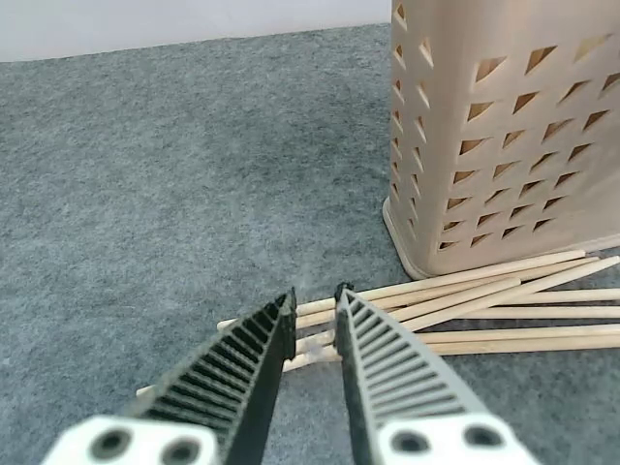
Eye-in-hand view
the spot at pixel (262, 175) z distance from camera: 30.1 cm.
line length the spot at pixel (329, 95) to the spot at pixel (89, 171): 19.2 cm.
closer: the spot at pixel (316, 96) or the spot at pixel (178, 262): The spot at pixel (178, 262).
